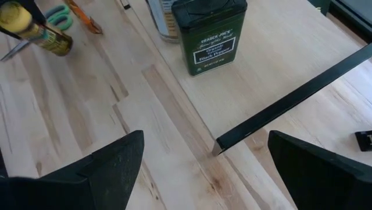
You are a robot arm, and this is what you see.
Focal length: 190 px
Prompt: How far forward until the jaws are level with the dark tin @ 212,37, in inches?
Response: 3.2 in ahead.

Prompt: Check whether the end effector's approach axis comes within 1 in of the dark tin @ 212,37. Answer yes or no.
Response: No

